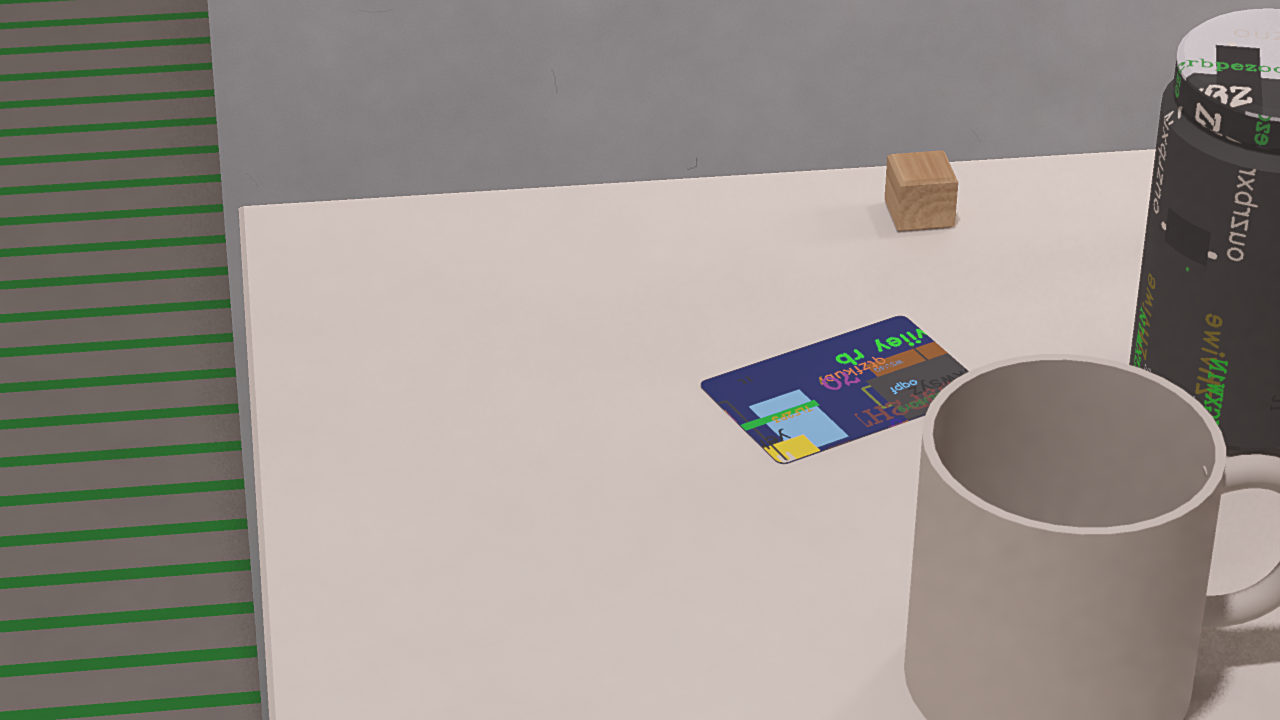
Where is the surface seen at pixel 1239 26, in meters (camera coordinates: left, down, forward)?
(-0.195, -0.109, 1.028)

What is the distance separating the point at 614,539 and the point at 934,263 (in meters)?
0.201

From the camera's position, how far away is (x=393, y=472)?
41.19 inches

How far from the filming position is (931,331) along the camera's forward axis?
1.117m

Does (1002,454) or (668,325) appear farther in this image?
(668,325)

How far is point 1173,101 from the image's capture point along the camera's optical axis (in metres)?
1.021

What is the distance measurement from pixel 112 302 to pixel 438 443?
1.444 metres

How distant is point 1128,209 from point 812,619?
274 mm

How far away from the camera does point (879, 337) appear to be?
111.2 centimetres

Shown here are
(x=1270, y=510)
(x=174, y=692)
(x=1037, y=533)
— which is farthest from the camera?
(x=174, y=692)

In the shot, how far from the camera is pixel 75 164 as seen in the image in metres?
2.627

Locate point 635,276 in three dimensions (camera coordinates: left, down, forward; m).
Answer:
(0.002, -0.030, 1.144)

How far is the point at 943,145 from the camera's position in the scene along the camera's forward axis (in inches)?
64.28

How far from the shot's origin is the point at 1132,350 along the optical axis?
1078 millimetres

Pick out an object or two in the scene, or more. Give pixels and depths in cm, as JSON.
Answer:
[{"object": "block", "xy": [921, 190], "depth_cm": 116.0}]

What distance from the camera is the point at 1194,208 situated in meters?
1.014

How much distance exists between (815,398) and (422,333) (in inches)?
5.60

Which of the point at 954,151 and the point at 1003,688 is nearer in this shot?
the point at 1003,688
